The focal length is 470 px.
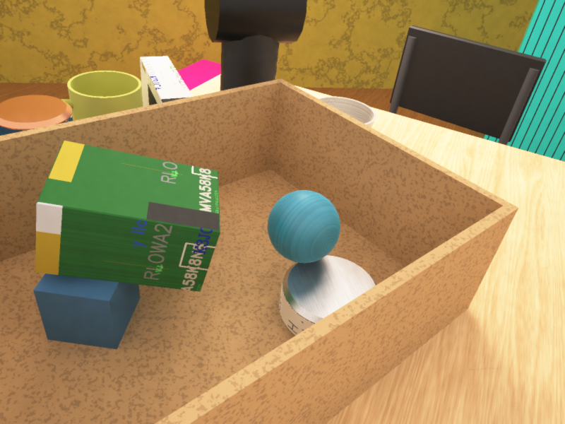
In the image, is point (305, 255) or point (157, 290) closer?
point (305, 255)

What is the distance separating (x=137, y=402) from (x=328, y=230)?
0.634 feet

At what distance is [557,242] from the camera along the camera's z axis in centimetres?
55.5

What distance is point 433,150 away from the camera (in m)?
0.712

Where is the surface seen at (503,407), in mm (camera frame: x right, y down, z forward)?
(173, 153, 368)

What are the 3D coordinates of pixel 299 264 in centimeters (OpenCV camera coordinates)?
(1.5, 4.7, 41.8)

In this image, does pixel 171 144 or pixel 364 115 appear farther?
pixel 364 115

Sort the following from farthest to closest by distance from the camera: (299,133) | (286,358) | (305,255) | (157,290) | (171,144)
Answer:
(299,133), (171,144), (157,290), (305,255), (286,358)

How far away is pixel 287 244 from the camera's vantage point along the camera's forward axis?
0.388 meters

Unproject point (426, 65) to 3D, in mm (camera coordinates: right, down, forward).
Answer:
(473, -482, 1545)

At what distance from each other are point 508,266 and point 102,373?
414 millimetres

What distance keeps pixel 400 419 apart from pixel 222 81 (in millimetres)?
452

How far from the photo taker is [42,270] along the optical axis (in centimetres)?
33.3

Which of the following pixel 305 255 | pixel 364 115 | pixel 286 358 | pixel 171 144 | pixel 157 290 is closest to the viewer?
pixel 286 358

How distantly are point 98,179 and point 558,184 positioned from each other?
62.2 cm

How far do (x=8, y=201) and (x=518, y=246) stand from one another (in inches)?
20.74

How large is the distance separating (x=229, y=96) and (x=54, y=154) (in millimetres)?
185

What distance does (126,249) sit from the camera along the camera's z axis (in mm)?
330

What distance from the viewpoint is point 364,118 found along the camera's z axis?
61.3 centimetres

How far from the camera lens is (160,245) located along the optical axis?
332 millimetres

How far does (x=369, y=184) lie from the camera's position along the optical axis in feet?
1.592

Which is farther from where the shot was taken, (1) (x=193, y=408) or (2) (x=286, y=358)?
(2) (x=286, y=358)

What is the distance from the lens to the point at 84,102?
51.4 cm
